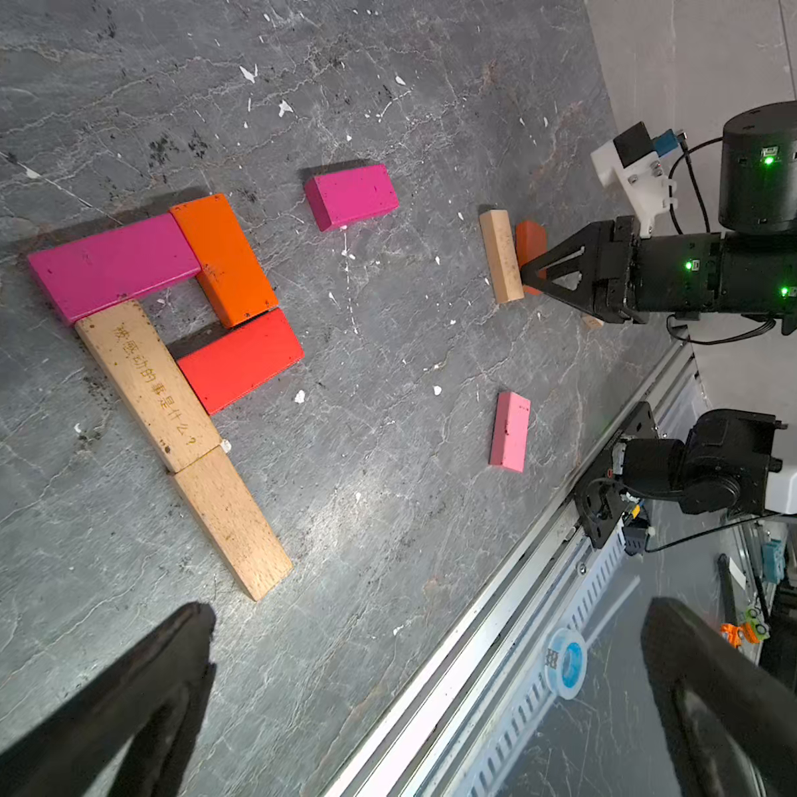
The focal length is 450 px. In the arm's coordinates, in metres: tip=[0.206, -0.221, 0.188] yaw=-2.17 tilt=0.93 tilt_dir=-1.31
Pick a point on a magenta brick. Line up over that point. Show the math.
Magenta brick: at (350, 194)
Where the gripper would land: (213, 543)
Error right in the picture: about 0.064 m
Error up in the picture: about 0.192 m
Picture right, in the arm's axes = (cos(yaw), sin(yaw)) = (cos(-2.17), sin(-2.17)) = (-0.564, -0.826)
Picture up, in the arm's axes = (-sin(yaw), cos(yaw)) = (0.826, -0.564)
Move = error right * picture right + error up * picture up = 0.064 * (-0.564, -0.826) + 0.192 * (0.826, -0.564) = (0.122, -0.161) m
Goal = tip + move = (0.206, -0.221) + (0.122, -0.161) = (0.328, -0.382) m
Distance to move = sqrt(0.122^2 + (-0.161)^2) = 0.202 m
Lined up to begin with (within 0.02 m)? 0.202 >= 0.02, so no
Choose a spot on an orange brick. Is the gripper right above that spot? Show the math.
Orange brick: at (235, 283)
Where the gripper would land: (213, 543)
Error right in the picture: about 0.000 m
Error up in the picture: about 0.121 m
Picture right, in the arm's axes = (cos(yaw), sin(yaw)) = (cos(-2.17), sin(-2.17)) = (-0.564, -0.826)
Picture up, in the arm's axes = (-sin(yaw), cos(yaw)) = (0.826, -0.564)
Move = error right * picture right + error up * picture up = 0.000 * (-0.564, -0.826) + 0.121 * (0.826, -0.564) = (0.100, -0.068) m
Goal = tip + move = (0.206, -0.221) + (0.100, -0.068) = (0.306, -0.289) m
Distance to move = sqrt(0.100^2 + (-0.068)^2) = 0.121 m
Lined up (within 0.02 m)? 0.121 >= 0.02, so no
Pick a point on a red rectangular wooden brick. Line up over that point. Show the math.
Red rectangular wooden brick: at (240, 360)
Where the gripper would land: (213, 543)
Error right in the picture: about 0.005 m
Error up in the picture: about 0.083 m
Picture right, in the arm's axes = (cos(yaw), sin(yaw)) = (cos(-2.17), sin(-2.17)) = (-0.564, -0.826)
Picture up, in the arm's axes = (-sin(yaw), cos(yaw)) = (0.826, -0.564)
Move = error right * picture right + error up * picture up = 0.005 * (-0.564, -0.826) + 0.083 * (0.826, -0.564) = (0.066, -0.051) m
Goal = tip + move = (0.206, -0.221) + (0.066, -0.051) = (0.272, -0.272) m
Distance to move = sqrt(0.066^2 + (-0.051)^2) = 0.083 m
Lined up to begin with (within 0.02 m)? 0.083 >= 0.02, so no
